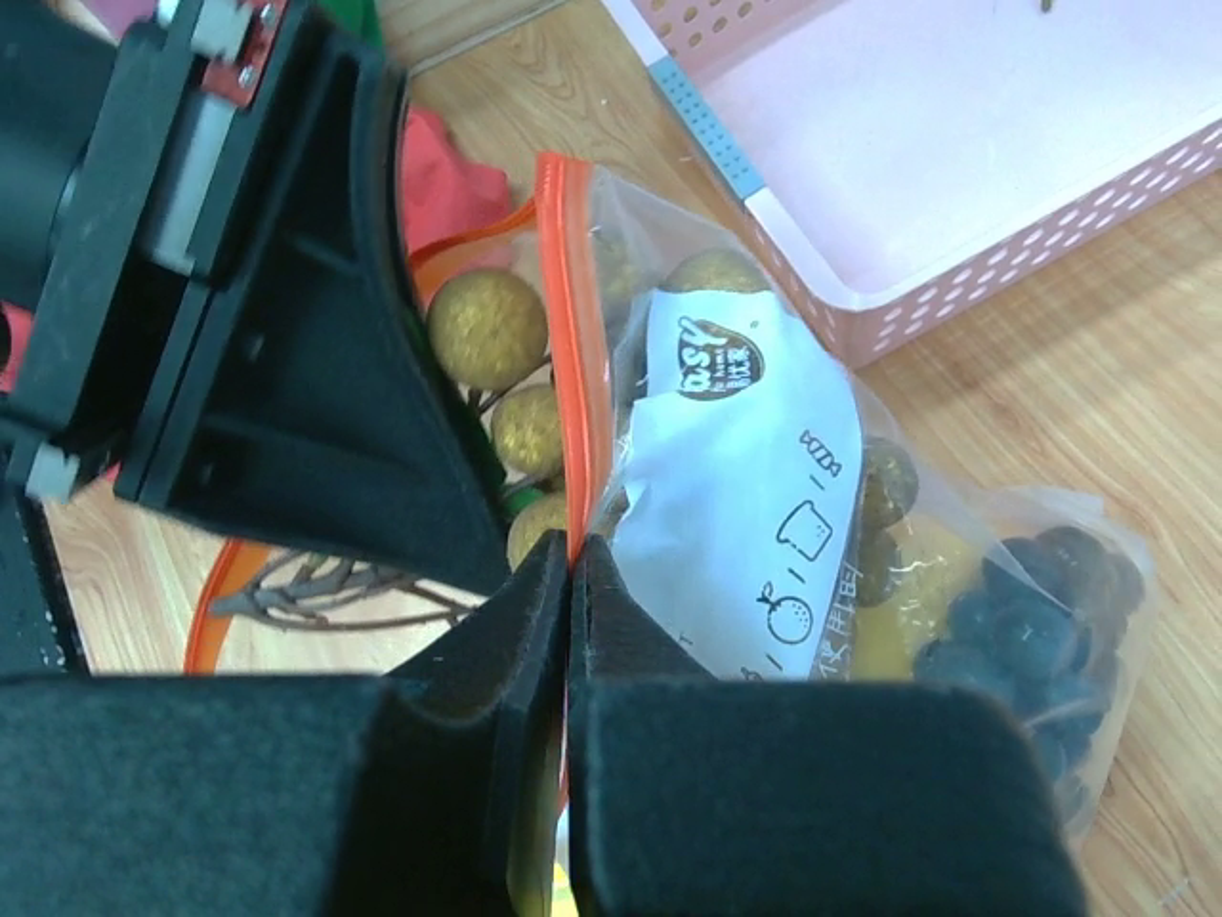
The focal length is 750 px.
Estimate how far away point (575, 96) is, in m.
0.42
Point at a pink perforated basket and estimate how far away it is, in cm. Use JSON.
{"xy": [923, 151], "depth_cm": 35.7}
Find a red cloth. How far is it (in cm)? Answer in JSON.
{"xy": [455, 195], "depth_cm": 37.5}
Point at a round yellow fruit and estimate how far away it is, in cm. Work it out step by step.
Location: (485, 316)
Opposite edges: (487, 270), (487, 390)
Size in pixels = 390 − 270 = 120 px
True size ≈ 2.6 cm
Distance = focal length × true size / size in pixels = 750 × 2.6 / 120 = 16.2 cm
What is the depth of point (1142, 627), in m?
0.28
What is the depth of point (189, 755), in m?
0.03
